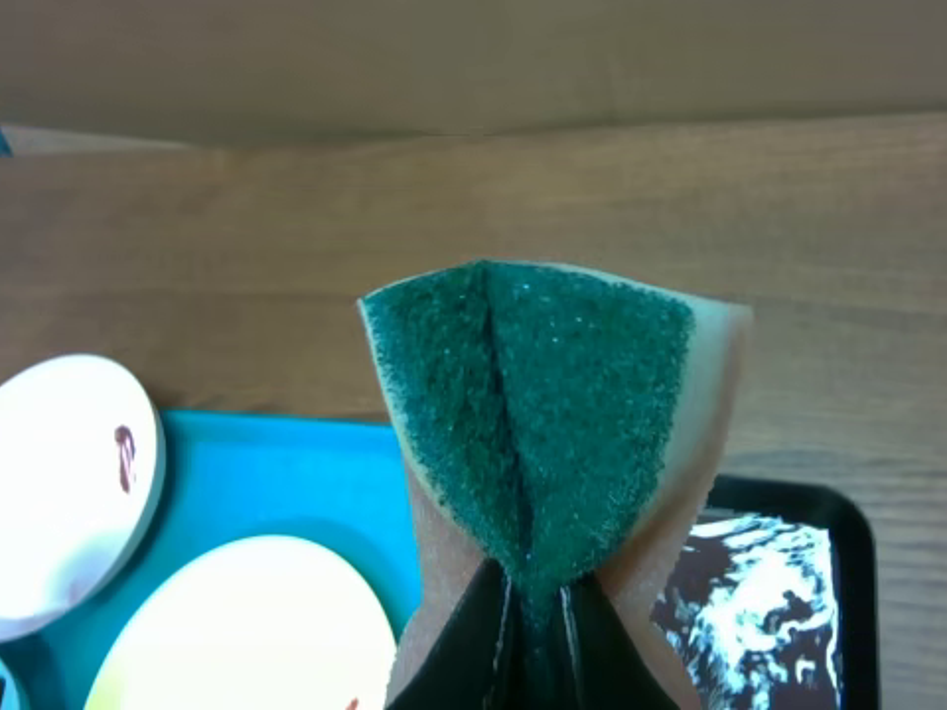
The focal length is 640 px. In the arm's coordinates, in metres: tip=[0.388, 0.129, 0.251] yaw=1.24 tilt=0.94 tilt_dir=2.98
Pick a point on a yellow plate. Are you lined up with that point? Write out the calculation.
Yellow plate: pixel (259, 632)
Spot straight below the gripper: (645, 663)
Gap right in the picture: about -0.217 m
Gap up in the picture: about 0.015 m
Picture right, in the arm's axes = (cos(yaw), sin(yaw)) = (cos(1.24), sin(1.24)) = (0.325, 0.946)
Picture up, in the arm's axes = (-sin(yaw), cos(yaw)) = (-0.946, 0.325)
Move = gap right * picture right + gap up * picture up = -0.217 * (0.325, 0.946) + 0.015 * (-0.946, 0.325) = (-0.085, -0.200) m
New position = tip + move = (0.388, 0.129) + (-0.085, -0.200) = (0.303, -0.071) m
Distance to move = sqrt((-0.085)^2 + (-0.200)^2) = 0.217 m
Lined up (within 0.02 m)? 0.217 >= 0.02, so no
